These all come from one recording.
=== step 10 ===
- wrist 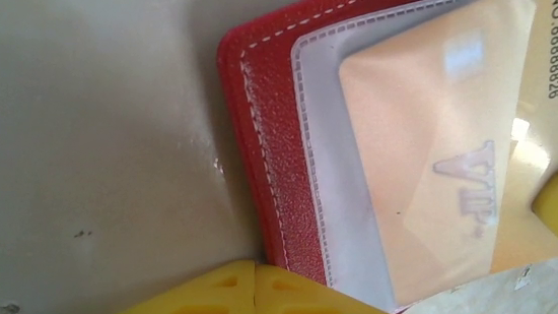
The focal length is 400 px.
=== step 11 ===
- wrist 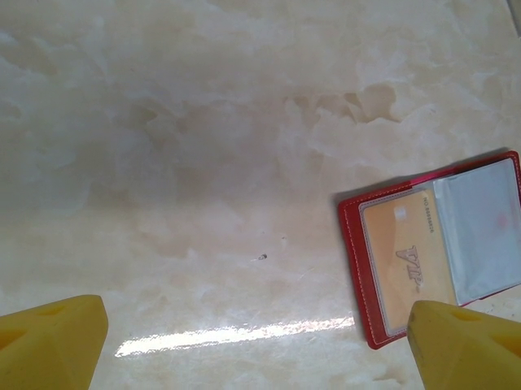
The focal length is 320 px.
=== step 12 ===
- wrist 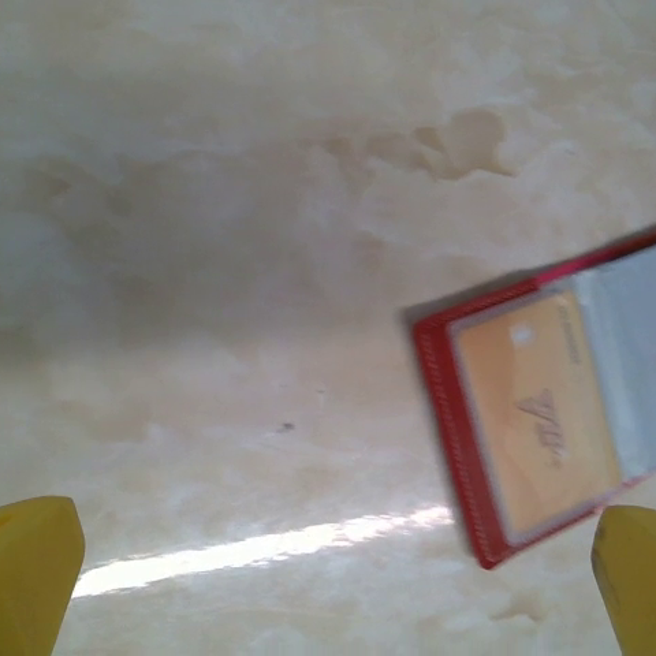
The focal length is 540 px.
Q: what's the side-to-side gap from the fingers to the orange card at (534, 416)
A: Right by 78mm.
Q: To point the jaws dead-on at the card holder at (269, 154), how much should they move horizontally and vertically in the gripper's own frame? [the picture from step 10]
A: Right by 3mm, up by 35mm.
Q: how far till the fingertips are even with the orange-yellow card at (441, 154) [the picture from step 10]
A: 11mm.
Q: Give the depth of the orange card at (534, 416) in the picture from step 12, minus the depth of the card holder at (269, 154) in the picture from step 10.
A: 135mm.
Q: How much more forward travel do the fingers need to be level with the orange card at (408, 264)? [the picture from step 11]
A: 106mm.
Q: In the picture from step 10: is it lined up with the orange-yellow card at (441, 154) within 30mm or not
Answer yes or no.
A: No.
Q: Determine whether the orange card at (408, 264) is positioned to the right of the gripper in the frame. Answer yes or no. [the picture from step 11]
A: Yes.
